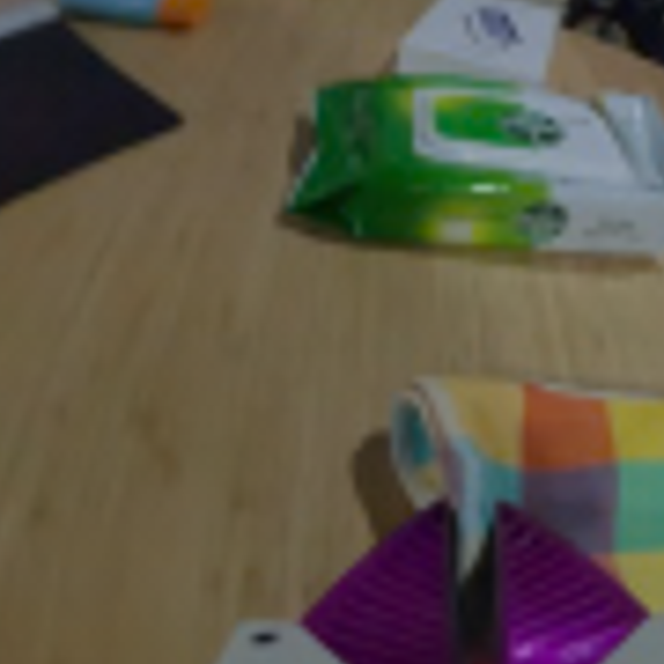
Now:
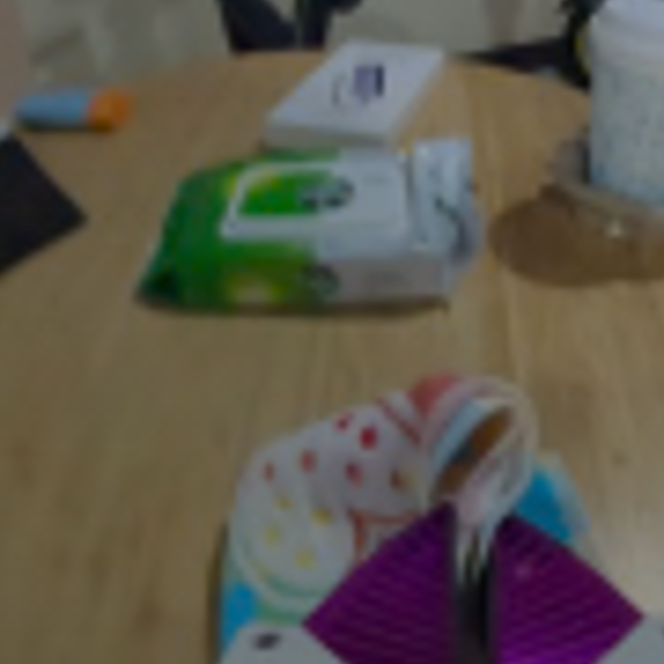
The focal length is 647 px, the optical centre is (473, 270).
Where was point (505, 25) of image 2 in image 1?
hidden
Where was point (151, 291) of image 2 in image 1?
[309, 211]
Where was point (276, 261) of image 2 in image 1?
[500, 192]
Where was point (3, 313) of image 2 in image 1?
[75, 220]
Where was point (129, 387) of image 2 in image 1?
[304, 330]
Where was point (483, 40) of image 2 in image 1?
hidden
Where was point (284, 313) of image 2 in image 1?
[487, 255]
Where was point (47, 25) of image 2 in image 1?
out of view
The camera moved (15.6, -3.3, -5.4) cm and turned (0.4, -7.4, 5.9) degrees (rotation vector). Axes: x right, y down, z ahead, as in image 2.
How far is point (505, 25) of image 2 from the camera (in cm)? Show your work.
In image 1: hidden, so can't triangulate
Depth ≈ 248.6 cm
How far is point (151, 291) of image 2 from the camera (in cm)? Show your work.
In image 1: (309, 211)
Lens distortion: too large to triangulate
Depth ≈ 37.1 cm
